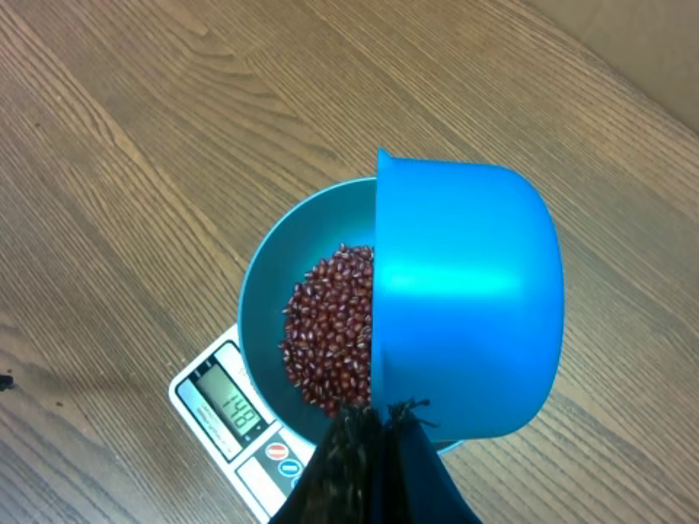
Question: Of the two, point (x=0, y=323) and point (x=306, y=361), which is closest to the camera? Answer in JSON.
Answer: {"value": "point (x=306, y=361)"}

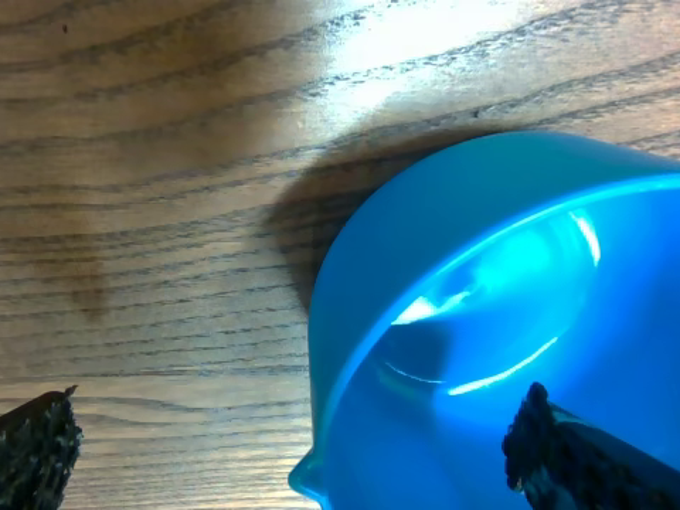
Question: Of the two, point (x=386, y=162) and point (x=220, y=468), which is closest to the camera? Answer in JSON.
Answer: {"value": "point (x=386, y=162)"}

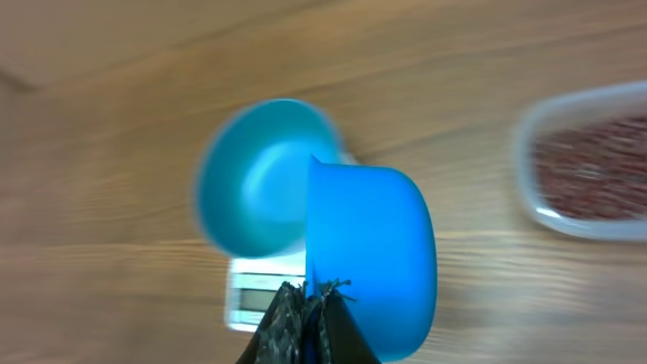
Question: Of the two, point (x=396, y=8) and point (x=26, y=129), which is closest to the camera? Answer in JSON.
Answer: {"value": "point (x=396, y=8)"}

